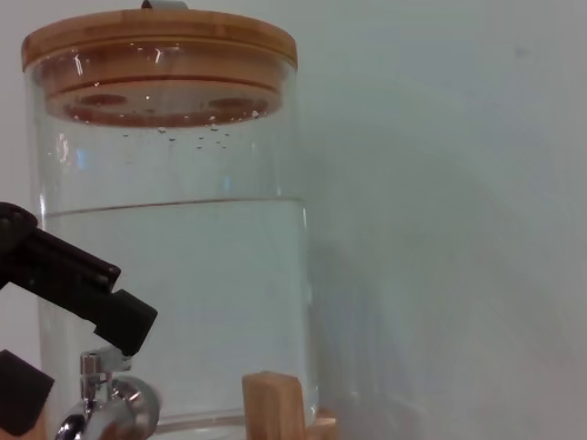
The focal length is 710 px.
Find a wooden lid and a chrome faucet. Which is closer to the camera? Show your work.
Wooden lid: pixel (159, 39), depth: about 34.9 cm
Chrome faucet: pixel (98, 419), depth: about 31.6 cm
Compare the depths: 31.6 < 34.9
Answer: chrome faucet
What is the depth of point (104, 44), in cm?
35.0
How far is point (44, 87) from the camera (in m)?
0.37
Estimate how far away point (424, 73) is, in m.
0.47
